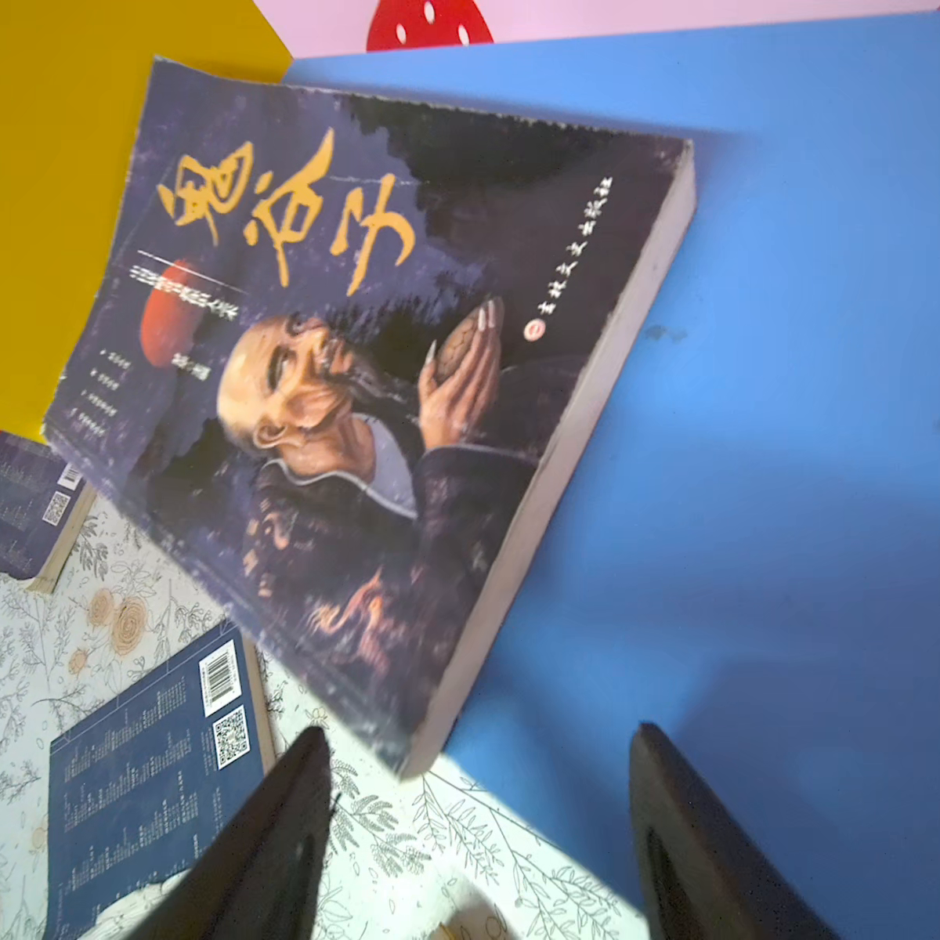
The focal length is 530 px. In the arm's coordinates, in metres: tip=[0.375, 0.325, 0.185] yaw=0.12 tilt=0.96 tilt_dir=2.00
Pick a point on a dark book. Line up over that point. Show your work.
Dark book: at (385, 276)
Going straight down, the gripper lands at: (516, 752)
Offset right in the picture ~ -0.025 m
Offset up in the picture ~ 0.112 m
Picture right, in the arm's axes = (cos(yaw), sin(yaw)) = (cos(0.12), sin(0.12)) = (0.993, 0.120)
Picture up, in the arm's axes = (-sin(yaw), cos(yaw)) = (-0.120, 0.993)
Move = offset right * picture right + offset up * picture up = -0.025 * (0.993, 0.120) + 0.112 * (-0.120, 0.993) = (-0.038, 0.108) m
Target = tip + move = (0.375, 0.325) + (-0.038, 0.108) = (0.337, 0.433) m
Distance to move = sqrt((-0.038)**2 + 0.108**2) = 0.114 m
Lined up to begin with (within 0.02 m)? 0.114 >= 0.02, so no
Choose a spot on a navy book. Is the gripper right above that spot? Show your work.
Navy book: at (160, 761)
Going straight down, the gripper lands at: (516, 752)
Offset right in the picture ~ -0.286 m
Offset up in the picture ~ -0.016 m
Picture right, in the arm's axes = (cos(yaw), sin(yaw)) = (cos(0.12), sin(0.12)) = (0.993, 0.120)
Picture up, in the arm's axes = (-sin(yaw), cos(yaw)) = (-0.120, 0.993)
Move = offset right * picture right + offset up * picture up = -0.286 * (0.993, 0.120) + (-0.016) * (-0.120, 0.993) = (-0.282, -0.050) m
Target = tip + move = (0.375, 0.325) + (-0.282, -0.050) = (0.093, 0.275) m
Distance to move = sqrt((-0.282)**2 + (-0.050)**2) = 0.286 m
Lined up (within 0.02 m)? 0.286 >= 0.02, so no
